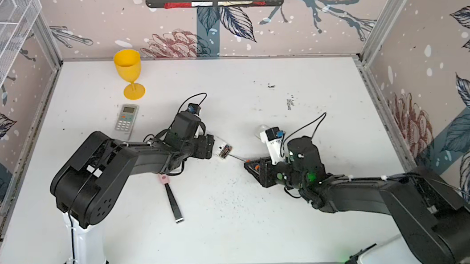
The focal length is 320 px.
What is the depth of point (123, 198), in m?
0.545
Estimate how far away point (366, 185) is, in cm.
57.3
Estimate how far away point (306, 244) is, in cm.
81.7
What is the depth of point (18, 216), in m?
0.885
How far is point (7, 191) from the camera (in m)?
0.954
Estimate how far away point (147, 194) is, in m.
0.896
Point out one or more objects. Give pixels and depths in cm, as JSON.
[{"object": "grey small remote control", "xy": [127, 117], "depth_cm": 105.9}, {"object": "yellow plastic goblet", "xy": [128, 61], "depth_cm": 104.8}]
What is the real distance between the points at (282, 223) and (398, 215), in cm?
41.7
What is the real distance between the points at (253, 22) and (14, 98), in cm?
83.7
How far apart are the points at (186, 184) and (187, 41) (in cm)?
54.9
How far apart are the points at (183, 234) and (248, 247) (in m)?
0.168
